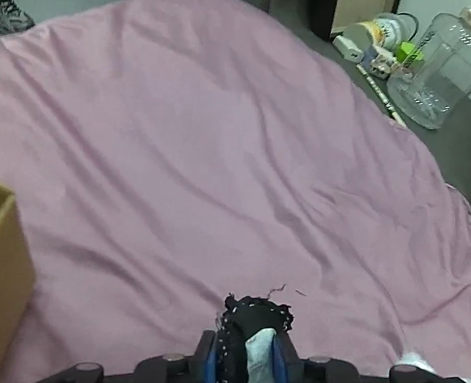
The actual distance between the spot at pixel (388, 358) and the pink bedsheet @ (199, 150) is close to 21.5 cm.
The actual distance between the spot at pixel (313, 253) and the spot at pixel (28, 36) is close to 32.3 cm.
The actual distance between the spot at pixel (354, 234) and the spot at pixel (26, 27) is close to 99.7 cm.
The actual distance between the spot at pixel (404, 2) and the spot at pixel (344, 12) is close to 31.3 cm.
The depth of the pink bedsheet @ (199, 150) is 30.6 cm.
The scene depth at the spot at pixel (313, 253) is 28.6 cm.
